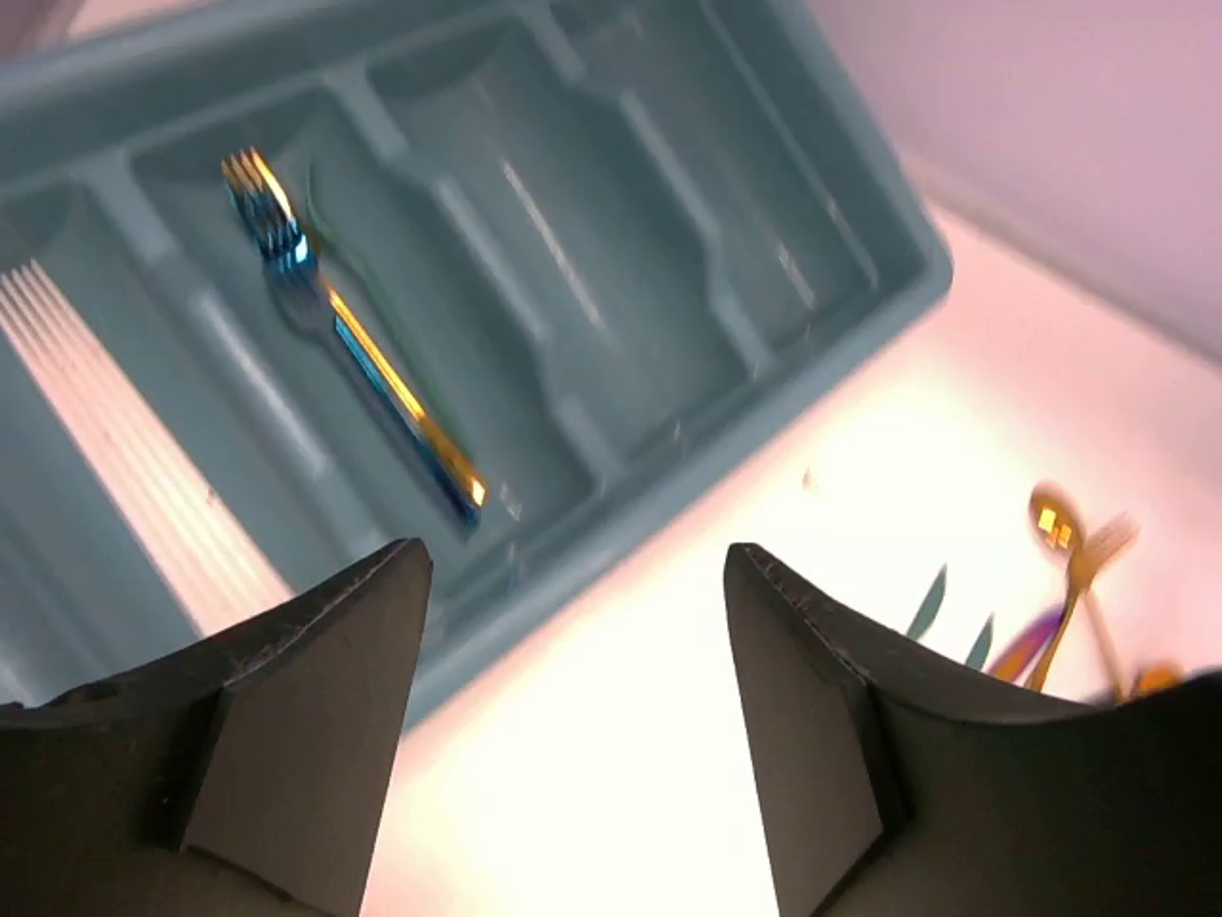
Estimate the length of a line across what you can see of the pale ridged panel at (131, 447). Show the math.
Real size ≈ 3.6 cm
Edges: (95, 475), (162, 424)
Apparent size = sqrt((162 - 95)^2 + (475 - 424)^2) = 84 px
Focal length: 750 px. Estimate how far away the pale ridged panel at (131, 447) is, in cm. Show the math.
Distance from the camera = focal length * real size / apparent size = 750 * 3.6 / 84 = 32.1 cm
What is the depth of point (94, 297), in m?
0.338
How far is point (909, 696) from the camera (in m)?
0.071
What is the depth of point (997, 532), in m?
0.552
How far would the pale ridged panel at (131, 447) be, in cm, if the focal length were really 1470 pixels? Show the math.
Distance from the camera = focal length * real size / apparent size = 1470 * 3.6 / 84 = 63.0 cm
